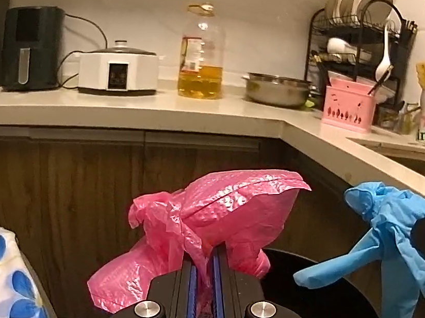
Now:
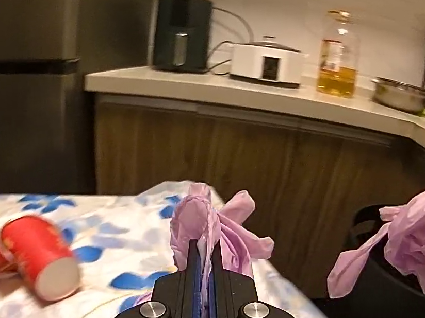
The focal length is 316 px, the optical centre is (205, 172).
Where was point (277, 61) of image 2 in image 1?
[125, 67]
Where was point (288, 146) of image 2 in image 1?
[133, 165]
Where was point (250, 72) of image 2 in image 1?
[97, 83]
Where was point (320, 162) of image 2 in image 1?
[174, 179]
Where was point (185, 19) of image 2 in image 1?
[35, 32]
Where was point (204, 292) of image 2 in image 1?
on the gripper
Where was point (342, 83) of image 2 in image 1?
[205, 83]
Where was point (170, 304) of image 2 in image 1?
on the gripper
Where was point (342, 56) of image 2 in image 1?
[204, 53]
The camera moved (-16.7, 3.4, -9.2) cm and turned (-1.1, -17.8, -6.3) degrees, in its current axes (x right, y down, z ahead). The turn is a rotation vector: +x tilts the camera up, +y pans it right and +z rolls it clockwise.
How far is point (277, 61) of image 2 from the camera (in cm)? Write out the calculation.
Same point in image 1: (125, 67)
Lens distortion: too large to triangulate
Depth by eye: about 101.3 cm
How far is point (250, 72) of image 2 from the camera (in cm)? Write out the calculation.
Same point in image 1: (97, 83)
Lens distortion: too large to triangulate
Depth by eye: about 104.1 cm
